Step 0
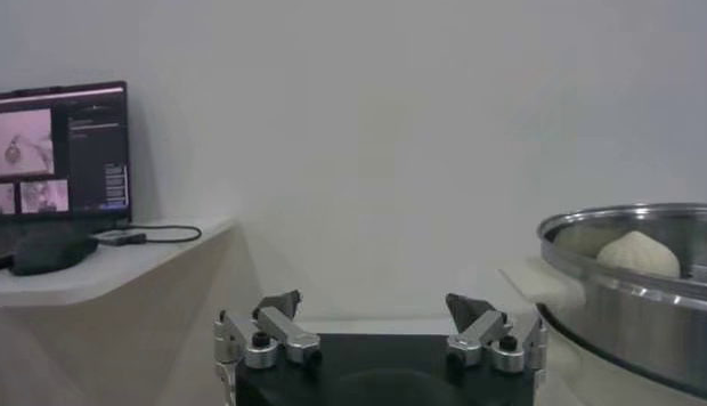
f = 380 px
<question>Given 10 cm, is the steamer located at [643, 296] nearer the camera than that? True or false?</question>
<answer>false</answer>
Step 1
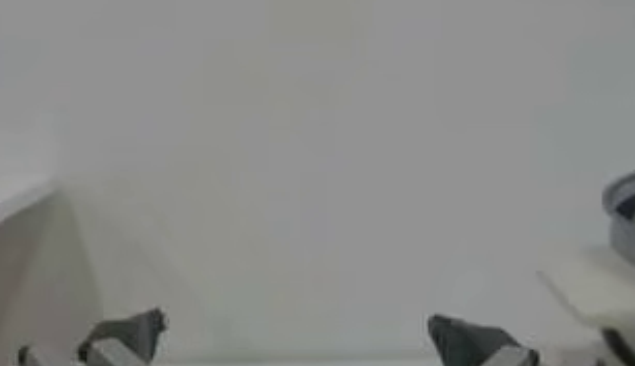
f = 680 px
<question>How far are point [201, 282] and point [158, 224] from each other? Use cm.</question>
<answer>approximately 7.5 cm</answer>
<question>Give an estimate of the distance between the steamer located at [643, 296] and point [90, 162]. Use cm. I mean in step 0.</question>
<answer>approximately 82.5 cm</answer>
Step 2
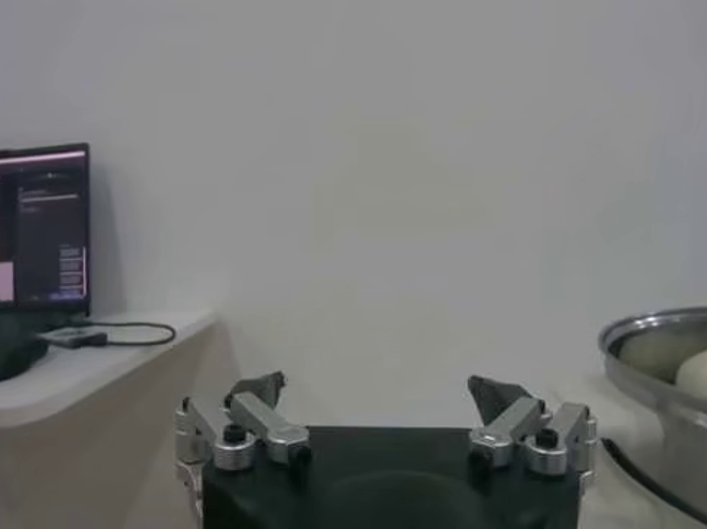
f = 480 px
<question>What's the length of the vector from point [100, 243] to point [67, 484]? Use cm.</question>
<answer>approximately 41.7 cm</answer>
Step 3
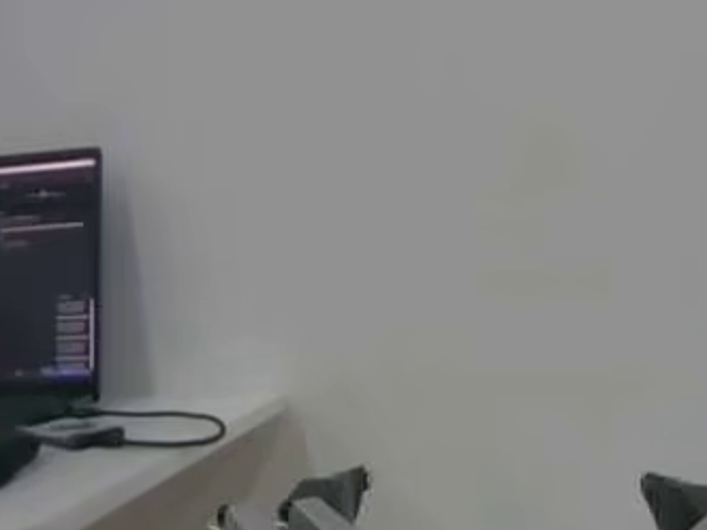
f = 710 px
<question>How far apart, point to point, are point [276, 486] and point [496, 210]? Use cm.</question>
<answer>approximately 36.2 cm</answer>
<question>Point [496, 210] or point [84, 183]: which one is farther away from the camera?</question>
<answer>point [84, 183]</answer>
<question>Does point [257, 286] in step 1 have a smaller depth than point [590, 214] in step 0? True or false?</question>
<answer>false</answer>
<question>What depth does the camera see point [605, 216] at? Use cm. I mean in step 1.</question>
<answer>approximately 65.4 cm</answer>
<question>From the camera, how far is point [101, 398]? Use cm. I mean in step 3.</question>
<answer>approximately 80.9 cm</answer>
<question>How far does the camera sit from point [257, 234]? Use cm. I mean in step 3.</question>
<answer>approximately 75.0 cm</answer>
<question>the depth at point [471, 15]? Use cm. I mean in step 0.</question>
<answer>approximately 60.8 cm</answer>
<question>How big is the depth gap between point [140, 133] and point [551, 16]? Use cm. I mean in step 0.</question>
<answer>approximately 13.7 cm</answer>
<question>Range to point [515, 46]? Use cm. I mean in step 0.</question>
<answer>approximately 60.2 cm</answer>
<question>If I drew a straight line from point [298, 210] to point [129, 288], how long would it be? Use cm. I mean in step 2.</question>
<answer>approximately 30.3 cm</answer>
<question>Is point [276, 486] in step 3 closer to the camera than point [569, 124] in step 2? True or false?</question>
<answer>false</answer>
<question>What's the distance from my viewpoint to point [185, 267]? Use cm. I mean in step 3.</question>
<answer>approximately 77.9 cm</answer>
